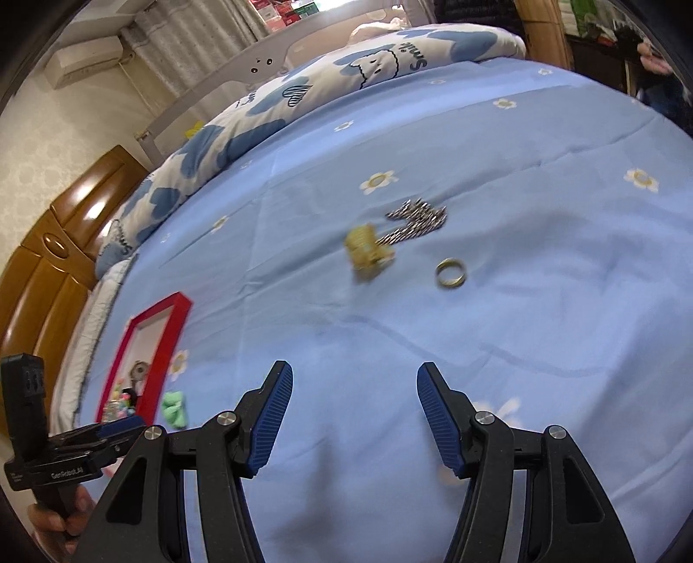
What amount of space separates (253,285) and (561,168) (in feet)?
1.21

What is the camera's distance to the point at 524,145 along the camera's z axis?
0.24m

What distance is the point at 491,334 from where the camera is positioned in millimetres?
145

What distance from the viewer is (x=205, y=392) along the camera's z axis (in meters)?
0.22

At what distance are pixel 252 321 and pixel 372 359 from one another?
13.9 cm

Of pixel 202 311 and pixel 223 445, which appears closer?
pixel 223 445

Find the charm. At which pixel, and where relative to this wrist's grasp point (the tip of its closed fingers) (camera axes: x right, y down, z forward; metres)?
(368, 251), offset (0.012, -0.074, 0.083)

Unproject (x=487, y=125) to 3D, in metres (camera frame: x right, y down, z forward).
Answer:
(0.200, -0.253, 0.296)

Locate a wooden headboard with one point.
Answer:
(51, 269)

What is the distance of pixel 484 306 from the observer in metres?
0.16

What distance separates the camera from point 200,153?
2.323 feet

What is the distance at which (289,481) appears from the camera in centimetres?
14.0

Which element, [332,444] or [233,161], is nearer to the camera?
[332,444]

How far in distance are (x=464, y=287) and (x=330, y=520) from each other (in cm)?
17.5

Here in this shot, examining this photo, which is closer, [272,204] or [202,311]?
[202,311]

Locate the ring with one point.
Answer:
[451, 271]

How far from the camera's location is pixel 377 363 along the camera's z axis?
6.75 inches

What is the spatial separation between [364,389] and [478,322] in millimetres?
84

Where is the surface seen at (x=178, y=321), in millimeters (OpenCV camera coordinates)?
(-236, 32, 308)

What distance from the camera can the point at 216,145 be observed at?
69.4 cm

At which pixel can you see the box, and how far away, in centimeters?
[164, 338], 27.9 centimeters
